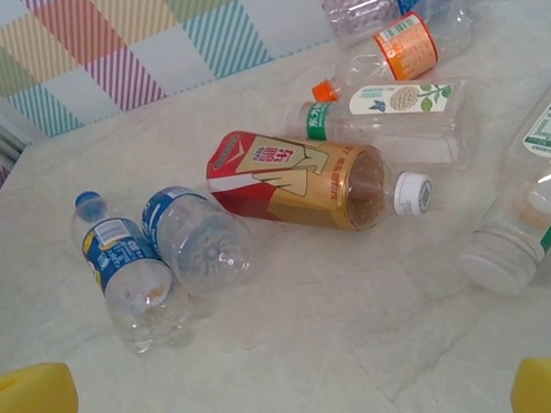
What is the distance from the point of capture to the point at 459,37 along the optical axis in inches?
14.96

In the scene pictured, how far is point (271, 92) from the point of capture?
520 mm

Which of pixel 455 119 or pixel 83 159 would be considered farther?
pixel 83 159

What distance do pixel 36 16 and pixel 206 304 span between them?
0.462m

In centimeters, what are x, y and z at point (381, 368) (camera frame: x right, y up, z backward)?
(6.9, -10.5, -27.9)

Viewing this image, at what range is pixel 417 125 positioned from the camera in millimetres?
313

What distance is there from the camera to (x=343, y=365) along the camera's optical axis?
291 mm

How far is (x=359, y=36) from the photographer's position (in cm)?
48.5

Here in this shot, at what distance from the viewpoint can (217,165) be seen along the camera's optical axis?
373 millimetres

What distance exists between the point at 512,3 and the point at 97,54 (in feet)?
1.681

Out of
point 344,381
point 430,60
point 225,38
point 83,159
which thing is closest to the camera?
point 344,381

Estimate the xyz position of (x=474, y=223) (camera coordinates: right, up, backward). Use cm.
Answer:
(14.2, -1.2, -30.8)

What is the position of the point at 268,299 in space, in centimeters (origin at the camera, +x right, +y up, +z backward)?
(-0.5, -7.5, -35.0)

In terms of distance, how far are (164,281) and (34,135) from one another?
22.37 inches

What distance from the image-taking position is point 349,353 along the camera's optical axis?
0.295 metres

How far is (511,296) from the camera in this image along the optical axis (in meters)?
0.269

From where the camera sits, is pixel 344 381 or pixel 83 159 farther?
pixel 83 159

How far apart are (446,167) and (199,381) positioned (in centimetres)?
25.4

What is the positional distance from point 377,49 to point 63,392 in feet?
1.217

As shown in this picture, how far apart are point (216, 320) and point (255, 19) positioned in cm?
37.0

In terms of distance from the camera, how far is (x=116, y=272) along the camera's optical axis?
357 millimetres

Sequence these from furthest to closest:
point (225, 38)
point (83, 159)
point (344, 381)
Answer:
point (83, 159), point (225, 38), point (344, 381)

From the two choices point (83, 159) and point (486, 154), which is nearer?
point (486, 154)
